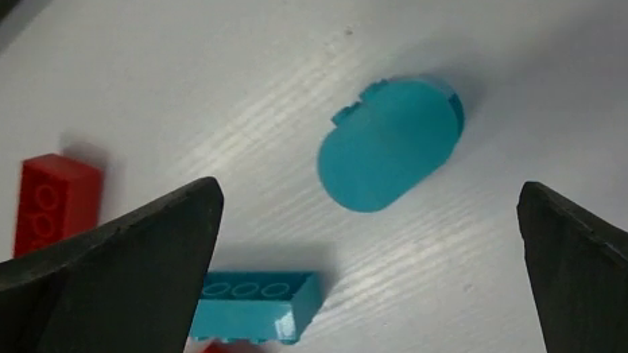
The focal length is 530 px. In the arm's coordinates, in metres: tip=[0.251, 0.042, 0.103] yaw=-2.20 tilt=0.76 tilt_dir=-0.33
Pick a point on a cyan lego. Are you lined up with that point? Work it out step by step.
Cyan lego: at (251, 306)
Spot straight below the gripper: (419, 150)
Error right in the image: about -0.077 m
Error up in the image: about -0.076 m
Image right, in the arm's axes = (cos(yaw), sin(yaw)) = (cos(-2.20), sin(-2.20)) = (-0.589, -0.808)
Image up, in the arm's axes = (-sin(yaw), cos(yaw)) = (0.808, -0.589)
Move = error right * image right + error up * image up = -0.077 * (-0.589, -0.808) + (-0.076) * (0.808, -0.589) = (-0.016, 0.107) m
Target = tip + move = (0.251, 0.042) + (-0.016, 0.107) = (0.235, 0.149) m
Distance to move = sqrt((-0.016)^2 + 0.107^2) = 0.108 m
Lined up (within 0.02 m)? 0.108 >= 0.02, so no
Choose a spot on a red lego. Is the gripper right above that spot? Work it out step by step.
Red lego: at (59, 189)
Spot straight below the gripper: (419, 150)
Error right in the image: about -0.187 m
Error up in the image: about -0.031 m
Image right, in the arm's axes = (cos(yaw), sin(yaw)) = (cos(-2.20), sin(-2.20)) = (-0.589, -0.808)
Image up, in the arm's axes = (-sin(yaw), cos(yaw)) = (0.808, -0.589)
Move = error right * image right + error up * image up = -0.187 * (-0.589, -0.808) + (-0.031) * (0.808, -0.589) = (0.085, 0.169) m
Target = tip + move = (0.251, 0.042) + (0.085, 0.169) = (0.336, 0.211) m
Distance to move = sqrt(0.085^2 + 0.169^2) = 0.189 m
Lined up (within 0.02 m)? 0.189 >= 0.02, so no
